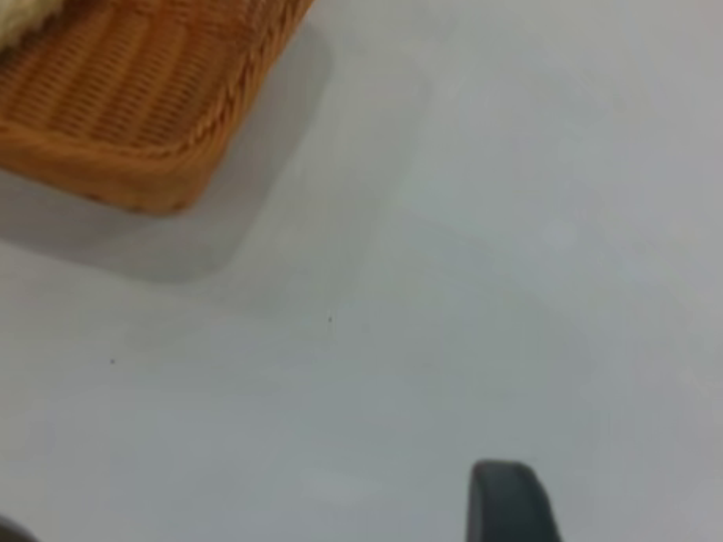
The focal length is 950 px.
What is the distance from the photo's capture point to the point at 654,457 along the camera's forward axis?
1.495 ft

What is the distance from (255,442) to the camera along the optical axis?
1.432ft

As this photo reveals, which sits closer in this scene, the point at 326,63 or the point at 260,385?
the point at 260,385

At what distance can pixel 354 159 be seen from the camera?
1.733 feet

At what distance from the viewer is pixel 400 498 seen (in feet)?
1.414

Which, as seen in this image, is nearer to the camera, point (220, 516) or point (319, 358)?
point (220, 516)

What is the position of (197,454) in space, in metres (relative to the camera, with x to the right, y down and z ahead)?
(-0.075, 0.084, 0.430)

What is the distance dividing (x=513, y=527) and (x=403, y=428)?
34.6 centimetres

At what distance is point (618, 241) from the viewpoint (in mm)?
518

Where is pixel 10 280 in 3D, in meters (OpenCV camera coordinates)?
(-0.173, 0.005, 0.465)

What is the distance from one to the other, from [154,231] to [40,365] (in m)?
0.091

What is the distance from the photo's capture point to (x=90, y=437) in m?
0.428

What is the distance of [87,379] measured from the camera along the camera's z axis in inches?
17.43

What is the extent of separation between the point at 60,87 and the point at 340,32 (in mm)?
168

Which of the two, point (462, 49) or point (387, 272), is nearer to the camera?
point (387, 272)

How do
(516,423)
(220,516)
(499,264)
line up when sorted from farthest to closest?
(499,264) → (516,423) → (220,516)

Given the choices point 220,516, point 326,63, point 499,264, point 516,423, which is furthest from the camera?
point 326,63

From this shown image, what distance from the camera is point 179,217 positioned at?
1.625ft

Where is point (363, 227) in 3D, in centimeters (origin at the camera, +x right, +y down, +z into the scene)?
(0.1, -2.3, 50.5)

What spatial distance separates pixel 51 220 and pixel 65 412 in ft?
0.353

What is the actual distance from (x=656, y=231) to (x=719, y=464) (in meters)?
0.130

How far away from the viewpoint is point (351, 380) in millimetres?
458

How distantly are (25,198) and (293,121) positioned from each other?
0.151 meters
